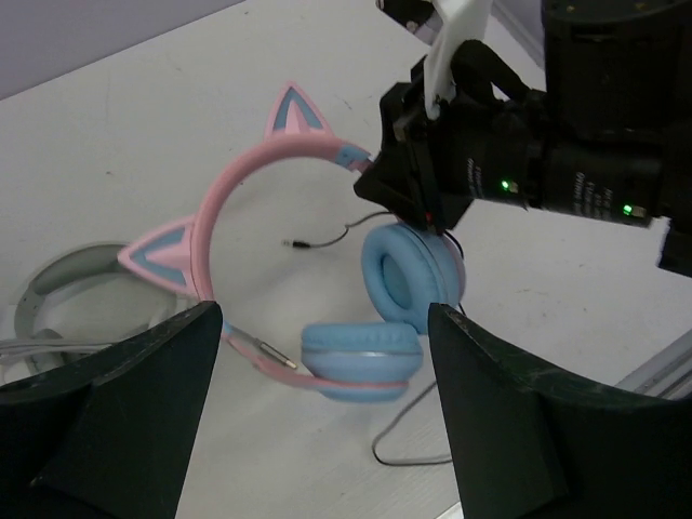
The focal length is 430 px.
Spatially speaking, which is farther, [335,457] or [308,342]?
[335,457]

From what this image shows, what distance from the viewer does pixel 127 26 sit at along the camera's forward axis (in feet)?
1.825

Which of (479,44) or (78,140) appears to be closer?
(479,44)

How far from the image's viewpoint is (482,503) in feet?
0.305

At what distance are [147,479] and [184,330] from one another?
38mm

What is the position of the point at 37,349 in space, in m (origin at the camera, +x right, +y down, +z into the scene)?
(-0.260, 0.075, 0.363)

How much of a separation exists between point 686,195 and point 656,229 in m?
0.450

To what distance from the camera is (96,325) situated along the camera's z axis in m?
0.470

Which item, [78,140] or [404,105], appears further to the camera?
[78,140]

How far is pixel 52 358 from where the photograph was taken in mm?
375

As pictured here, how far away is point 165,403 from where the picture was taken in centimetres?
10.5

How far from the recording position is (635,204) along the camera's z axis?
7.62 inches

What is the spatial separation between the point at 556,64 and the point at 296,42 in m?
0.512

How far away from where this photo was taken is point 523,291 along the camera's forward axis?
507mm

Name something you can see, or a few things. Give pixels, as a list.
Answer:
- pink cat-eared headband (224,181)

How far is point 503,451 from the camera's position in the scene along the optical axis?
0.265ft

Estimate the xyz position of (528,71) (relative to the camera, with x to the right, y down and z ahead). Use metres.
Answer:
(0.274, -0.276, 0.605)

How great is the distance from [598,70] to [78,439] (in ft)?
0.644
